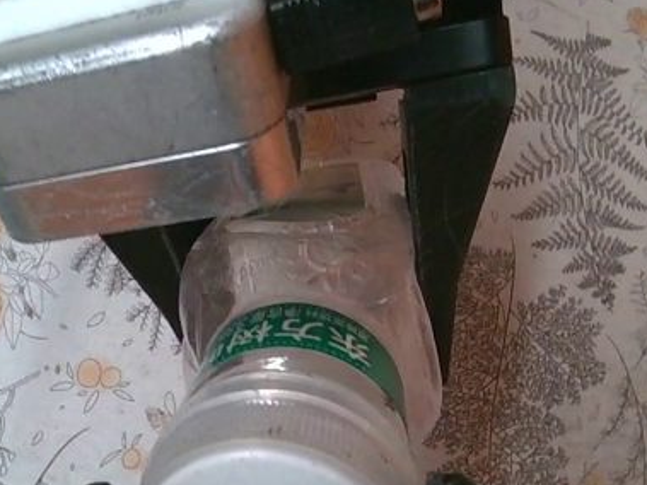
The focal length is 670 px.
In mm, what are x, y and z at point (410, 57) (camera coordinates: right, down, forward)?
(16, -35, 129)

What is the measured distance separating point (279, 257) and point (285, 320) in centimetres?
2.7

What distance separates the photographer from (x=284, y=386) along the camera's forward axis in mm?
89

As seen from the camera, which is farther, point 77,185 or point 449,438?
point 449,438

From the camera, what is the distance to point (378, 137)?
35.0cm

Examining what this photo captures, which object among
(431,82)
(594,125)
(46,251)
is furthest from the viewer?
(594,125)

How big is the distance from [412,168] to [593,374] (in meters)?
0.257

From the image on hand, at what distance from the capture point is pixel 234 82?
0.073 meters

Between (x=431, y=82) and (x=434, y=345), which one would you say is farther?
(x=434, y=345)

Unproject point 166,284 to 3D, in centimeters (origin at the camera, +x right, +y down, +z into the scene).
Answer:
(-3.7, 1.0, 15.4)

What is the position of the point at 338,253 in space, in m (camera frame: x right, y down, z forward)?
(0.003, 0.002, 0.137)

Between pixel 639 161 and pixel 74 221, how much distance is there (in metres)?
0.370

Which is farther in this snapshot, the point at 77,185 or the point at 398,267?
the point at 398,267

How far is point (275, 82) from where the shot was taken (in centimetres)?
7.8

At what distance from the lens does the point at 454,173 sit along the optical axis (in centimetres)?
13.7

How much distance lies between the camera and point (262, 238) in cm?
14.1

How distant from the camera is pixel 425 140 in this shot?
0.439ft

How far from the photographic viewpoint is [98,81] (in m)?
0.072

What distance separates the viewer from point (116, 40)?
72 millimetres

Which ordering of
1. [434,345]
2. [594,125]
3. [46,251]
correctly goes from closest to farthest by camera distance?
[434,345], [46,251], [594,125]

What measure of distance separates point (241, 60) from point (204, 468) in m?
0.048

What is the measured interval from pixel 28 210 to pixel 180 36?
0.031 meters

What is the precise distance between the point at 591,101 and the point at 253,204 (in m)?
0.353
